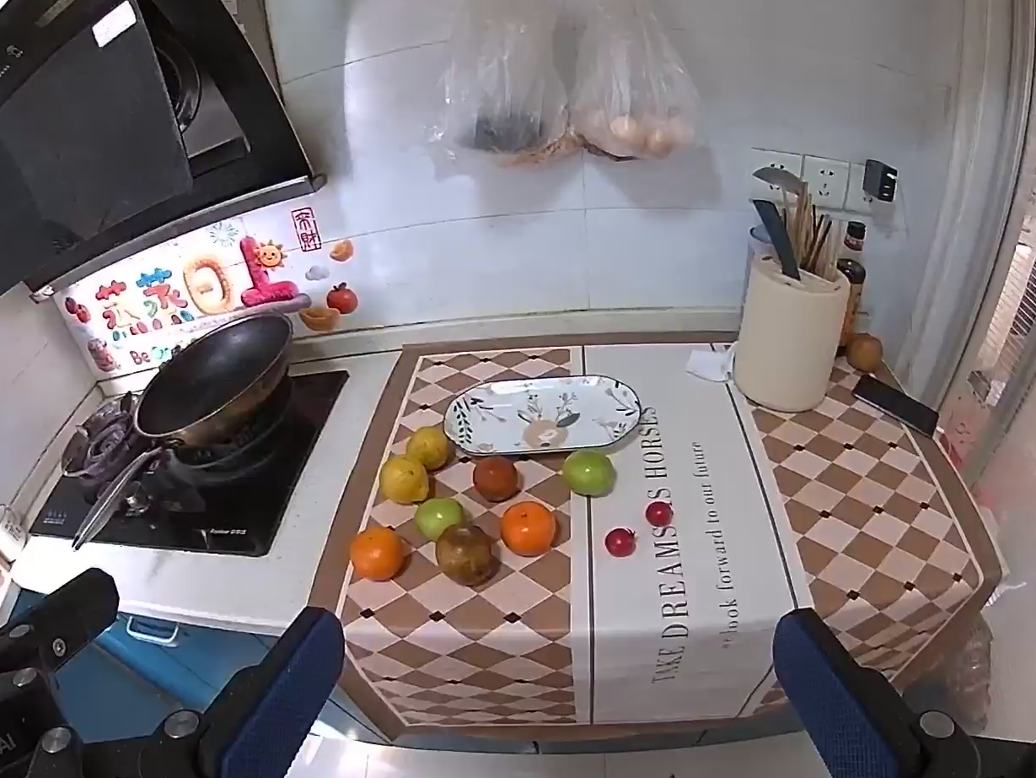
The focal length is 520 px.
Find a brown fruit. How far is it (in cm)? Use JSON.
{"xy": [464, 553], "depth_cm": 54.6}
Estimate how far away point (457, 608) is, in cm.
55.1
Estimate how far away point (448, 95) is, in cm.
52.1
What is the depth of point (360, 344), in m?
0.927
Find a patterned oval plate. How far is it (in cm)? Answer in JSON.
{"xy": [549, 413], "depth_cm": 76.2}
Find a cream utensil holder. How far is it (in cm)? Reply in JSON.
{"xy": [792, 321], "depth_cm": 64.1}
